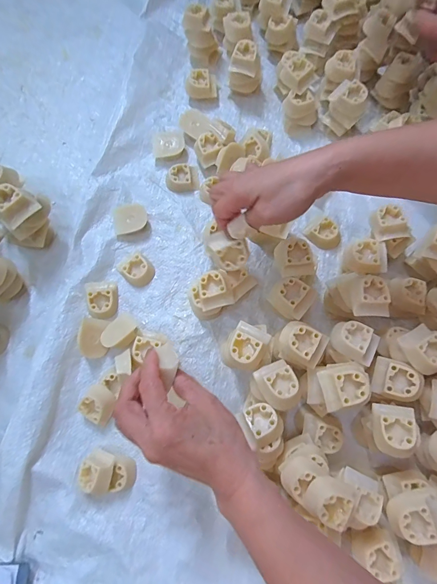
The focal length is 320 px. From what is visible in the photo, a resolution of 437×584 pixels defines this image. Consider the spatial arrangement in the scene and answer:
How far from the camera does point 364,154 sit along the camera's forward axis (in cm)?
25.4

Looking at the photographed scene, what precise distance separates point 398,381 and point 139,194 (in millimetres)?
394

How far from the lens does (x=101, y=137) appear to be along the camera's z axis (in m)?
0.47

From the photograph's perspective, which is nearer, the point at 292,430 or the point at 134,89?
the point at 292,430

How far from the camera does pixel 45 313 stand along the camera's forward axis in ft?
1.36

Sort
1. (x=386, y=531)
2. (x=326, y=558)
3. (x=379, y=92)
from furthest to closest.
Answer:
(x=379, y=92), (x=386, y=531), (x=326, y=558)

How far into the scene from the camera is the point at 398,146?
0.25 metres

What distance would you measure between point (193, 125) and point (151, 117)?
6.8 cm

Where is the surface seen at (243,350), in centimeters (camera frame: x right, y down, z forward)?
(2.6, 6.1, 33.8)

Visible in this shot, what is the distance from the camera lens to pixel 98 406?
1.194ft

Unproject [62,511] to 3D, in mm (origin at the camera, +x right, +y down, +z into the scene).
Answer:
(-170, 239, 353)

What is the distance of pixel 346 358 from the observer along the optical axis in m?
0.34

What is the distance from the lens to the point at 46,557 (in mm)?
345

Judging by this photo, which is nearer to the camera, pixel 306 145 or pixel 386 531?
pixel 386 531

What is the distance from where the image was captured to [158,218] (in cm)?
44.7

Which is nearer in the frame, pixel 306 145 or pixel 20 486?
pixel 20 486

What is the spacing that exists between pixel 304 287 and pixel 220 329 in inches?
4.67

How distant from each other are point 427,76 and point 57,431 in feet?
2.18

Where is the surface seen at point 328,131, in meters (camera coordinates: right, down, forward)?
(0.157, -0.230, 0.464)

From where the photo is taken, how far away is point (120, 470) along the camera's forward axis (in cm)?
36.0

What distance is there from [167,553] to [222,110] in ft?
1.88

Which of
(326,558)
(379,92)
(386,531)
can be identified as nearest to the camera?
(326,558)

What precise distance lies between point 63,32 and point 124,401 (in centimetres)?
60.1
